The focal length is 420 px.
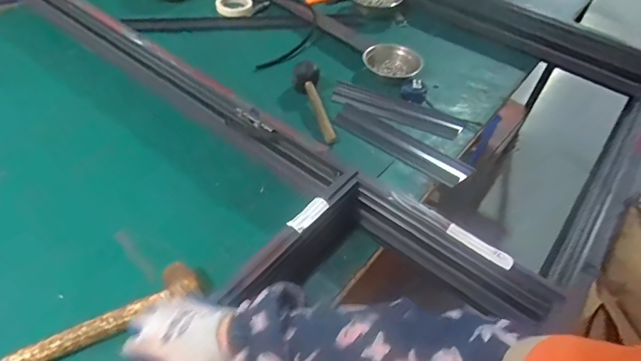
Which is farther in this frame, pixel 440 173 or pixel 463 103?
pixel 463 103

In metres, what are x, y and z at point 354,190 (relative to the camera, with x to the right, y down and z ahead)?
(0.058, 0.018, 0.724)

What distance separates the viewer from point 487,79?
1127 millimetres

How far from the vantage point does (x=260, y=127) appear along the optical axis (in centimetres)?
79.0

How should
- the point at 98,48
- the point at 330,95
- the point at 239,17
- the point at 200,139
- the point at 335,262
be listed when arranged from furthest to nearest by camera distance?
1. the point at 239,17
2. the point at 98,48
3. the point at 330,95
4. the point at 200,139
5. the point at 335,262

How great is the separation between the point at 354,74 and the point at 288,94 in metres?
0.189

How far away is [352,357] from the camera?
15.26 inches

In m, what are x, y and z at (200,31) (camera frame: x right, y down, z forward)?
(-0.372, -0.463, 1.316)

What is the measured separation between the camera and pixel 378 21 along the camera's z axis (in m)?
1.328

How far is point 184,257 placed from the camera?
68.9cm

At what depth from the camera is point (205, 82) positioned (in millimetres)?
875

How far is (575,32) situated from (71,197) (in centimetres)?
118.5

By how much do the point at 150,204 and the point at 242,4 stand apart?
2.561 feet

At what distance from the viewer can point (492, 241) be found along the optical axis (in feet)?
7.074

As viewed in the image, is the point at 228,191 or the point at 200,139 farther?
the point at 200,139

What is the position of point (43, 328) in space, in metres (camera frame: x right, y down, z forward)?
(-0.395, 0.212, 0.604)

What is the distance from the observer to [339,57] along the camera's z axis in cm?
112.3

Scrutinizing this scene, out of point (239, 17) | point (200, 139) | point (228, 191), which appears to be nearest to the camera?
point (228, 191)

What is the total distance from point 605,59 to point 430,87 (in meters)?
0.441

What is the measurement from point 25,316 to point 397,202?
1.901 ft

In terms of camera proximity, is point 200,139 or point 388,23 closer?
point 200,139

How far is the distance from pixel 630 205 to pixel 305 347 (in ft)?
3.385

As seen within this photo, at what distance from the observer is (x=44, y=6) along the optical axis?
120.8 cm
